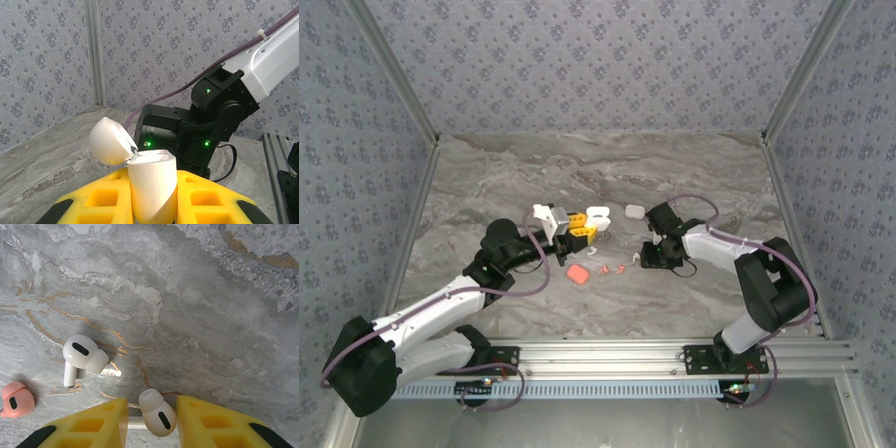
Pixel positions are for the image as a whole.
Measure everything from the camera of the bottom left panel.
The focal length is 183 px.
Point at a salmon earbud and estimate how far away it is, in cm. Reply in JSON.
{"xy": [16, 400], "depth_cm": 10.4}
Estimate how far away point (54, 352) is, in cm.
10.3
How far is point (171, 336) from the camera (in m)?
0.09
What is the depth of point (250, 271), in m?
0.07
